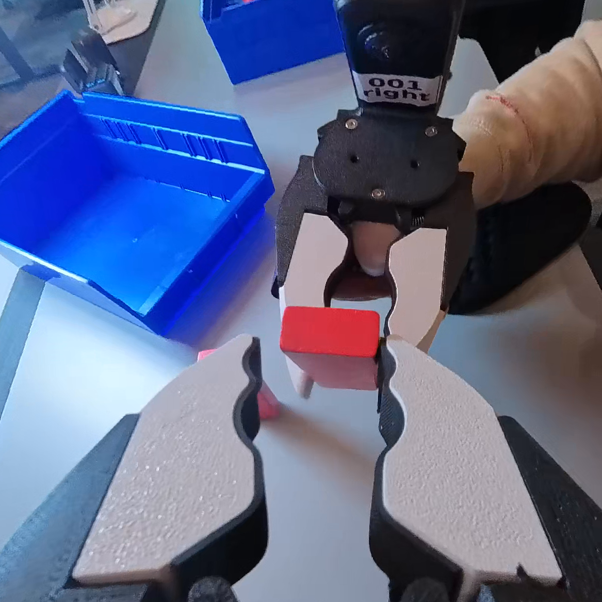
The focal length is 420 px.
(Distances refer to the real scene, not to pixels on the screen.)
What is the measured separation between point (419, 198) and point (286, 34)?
60.8 centimetres

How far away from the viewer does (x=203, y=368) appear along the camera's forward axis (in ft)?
0.355

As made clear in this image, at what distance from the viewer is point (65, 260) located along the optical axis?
53.4 cm

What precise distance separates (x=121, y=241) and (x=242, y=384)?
48.0cm

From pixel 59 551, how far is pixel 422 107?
0.752 ft

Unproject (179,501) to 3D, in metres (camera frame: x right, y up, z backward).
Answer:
(-0.021, -0.036, -0.069)

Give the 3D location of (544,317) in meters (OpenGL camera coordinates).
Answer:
(0.201, -0.017, -0.334)

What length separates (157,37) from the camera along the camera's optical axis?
0.989 m

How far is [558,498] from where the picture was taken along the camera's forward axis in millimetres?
67

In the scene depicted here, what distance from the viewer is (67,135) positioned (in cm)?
57.3

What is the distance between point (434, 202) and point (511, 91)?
0.209 m

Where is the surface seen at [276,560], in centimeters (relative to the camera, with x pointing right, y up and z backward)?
(-1.7, -18.5, -26.8)

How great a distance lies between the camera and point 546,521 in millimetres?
63

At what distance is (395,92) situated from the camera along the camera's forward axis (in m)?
0.209

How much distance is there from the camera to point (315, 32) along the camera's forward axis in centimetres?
70.5

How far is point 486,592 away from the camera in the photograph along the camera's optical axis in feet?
0.174
